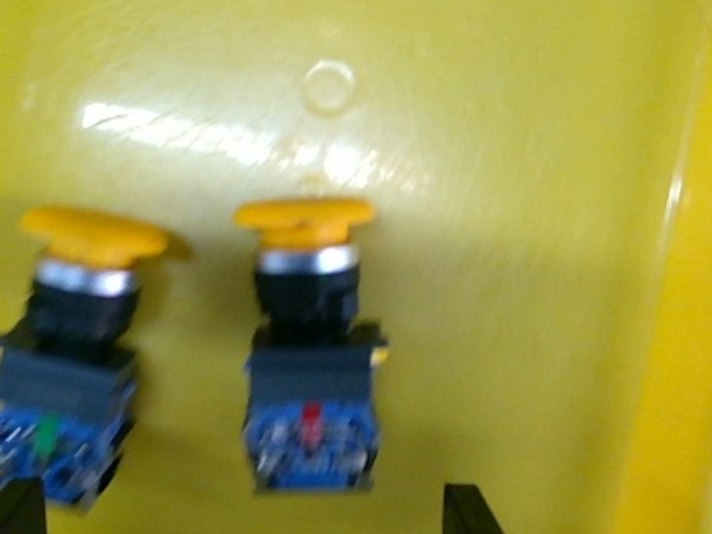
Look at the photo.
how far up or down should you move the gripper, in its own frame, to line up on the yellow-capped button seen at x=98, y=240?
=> Shift 61 mm up.
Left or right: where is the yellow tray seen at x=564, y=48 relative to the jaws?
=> Easy: right.
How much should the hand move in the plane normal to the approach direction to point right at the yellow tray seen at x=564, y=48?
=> It's 91 mm right and 116 mm up.
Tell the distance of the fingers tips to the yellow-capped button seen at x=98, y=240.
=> I estimate 76 mm.
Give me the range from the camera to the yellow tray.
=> Around 200 mm.
